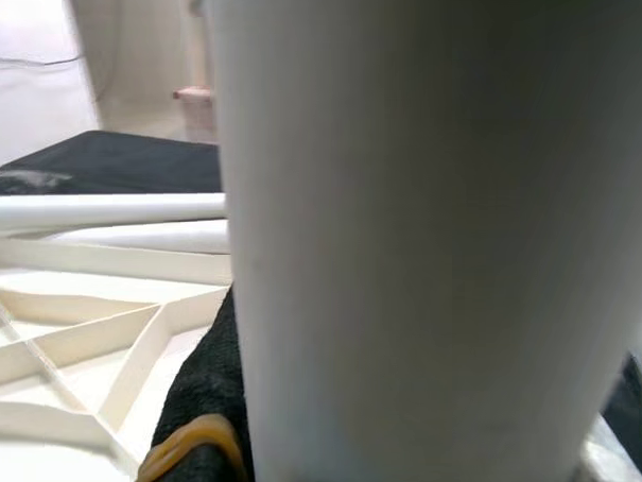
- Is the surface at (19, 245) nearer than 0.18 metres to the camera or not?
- no
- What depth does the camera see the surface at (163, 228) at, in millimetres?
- 324 millimetres
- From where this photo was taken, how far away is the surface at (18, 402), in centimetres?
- 20.8 centimetres
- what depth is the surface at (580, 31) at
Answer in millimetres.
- 37 millimetres
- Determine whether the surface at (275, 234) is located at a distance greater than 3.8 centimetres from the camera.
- yes
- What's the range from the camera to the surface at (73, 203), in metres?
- 0.326 metres
